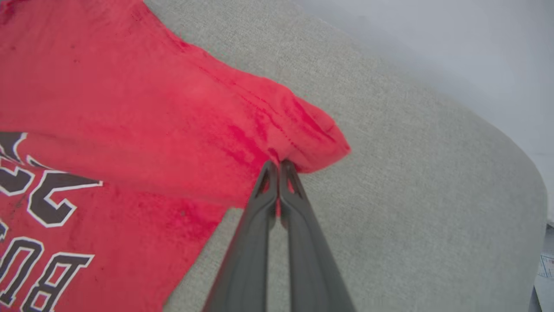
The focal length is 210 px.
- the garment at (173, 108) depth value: 18.1 centimetres.
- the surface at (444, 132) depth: 23.6 centimetres.
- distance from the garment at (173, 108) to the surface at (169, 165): 4.9 centimetres.
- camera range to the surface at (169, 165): 17.3 centimetres.
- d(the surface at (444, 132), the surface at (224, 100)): 24.2 centimetres.
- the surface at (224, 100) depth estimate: 17.6 centimetres.
